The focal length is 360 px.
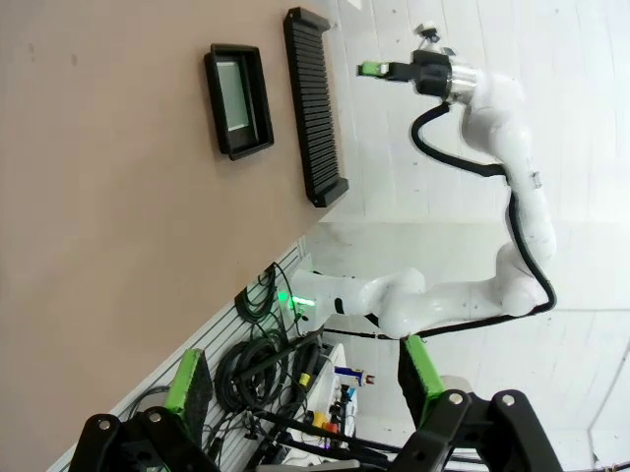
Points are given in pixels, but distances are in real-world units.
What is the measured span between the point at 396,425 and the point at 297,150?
8.456ft

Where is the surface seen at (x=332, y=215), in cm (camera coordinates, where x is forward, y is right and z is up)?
(219.4, 11.0, 15.4)

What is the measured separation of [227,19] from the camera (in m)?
0.531

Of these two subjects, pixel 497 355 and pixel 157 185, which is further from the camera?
pixel 497 355

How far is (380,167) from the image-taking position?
1.985 m

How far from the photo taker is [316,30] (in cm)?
81.1

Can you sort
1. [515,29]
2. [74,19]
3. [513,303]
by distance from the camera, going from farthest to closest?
[515,29], [513,303], [74,19]

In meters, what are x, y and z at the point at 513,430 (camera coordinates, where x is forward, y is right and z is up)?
(0.078, 0.056, -0.053)

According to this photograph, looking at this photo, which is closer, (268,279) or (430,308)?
(430,308)

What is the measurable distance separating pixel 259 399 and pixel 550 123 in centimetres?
177.9

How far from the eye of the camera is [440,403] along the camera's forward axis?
0.095 metres

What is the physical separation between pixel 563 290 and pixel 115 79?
83.40 inches

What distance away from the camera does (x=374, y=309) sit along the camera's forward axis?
1.008 metres

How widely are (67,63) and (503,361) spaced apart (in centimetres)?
245.3

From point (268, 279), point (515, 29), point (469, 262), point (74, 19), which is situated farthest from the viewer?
point (469, 262)

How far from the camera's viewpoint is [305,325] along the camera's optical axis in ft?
3.575

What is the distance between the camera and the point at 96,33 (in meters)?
0.312

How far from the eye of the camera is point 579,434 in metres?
1.911

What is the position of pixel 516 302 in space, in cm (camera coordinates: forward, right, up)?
(71.1, 45.8, -14.0)

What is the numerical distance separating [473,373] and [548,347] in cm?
53.4

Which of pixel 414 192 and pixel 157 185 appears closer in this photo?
pixel 157 185

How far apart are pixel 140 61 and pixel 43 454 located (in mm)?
489

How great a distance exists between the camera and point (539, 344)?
182.9cm
